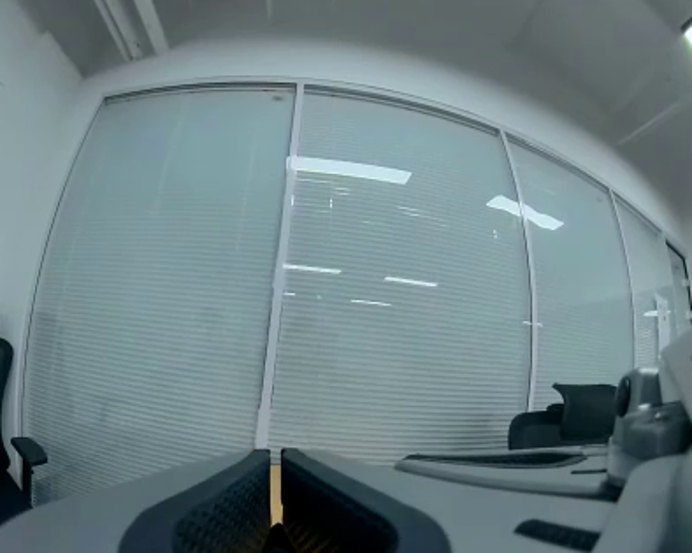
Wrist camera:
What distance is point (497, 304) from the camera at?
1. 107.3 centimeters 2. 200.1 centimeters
1.
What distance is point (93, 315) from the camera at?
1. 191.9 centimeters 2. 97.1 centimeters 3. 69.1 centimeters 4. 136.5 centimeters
3.
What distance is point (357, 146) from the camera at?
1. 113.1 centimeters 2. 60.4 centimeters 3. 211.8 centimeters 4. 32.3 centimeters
1.
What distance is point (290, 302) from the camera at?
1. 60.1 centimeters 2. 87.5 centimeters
2.
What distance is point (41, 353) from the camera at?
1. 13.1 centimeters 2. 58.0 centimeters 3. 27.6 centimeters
2.
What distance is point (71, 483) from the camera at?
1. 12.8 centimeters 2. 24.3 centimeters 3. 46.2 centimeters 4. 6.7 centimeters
3.
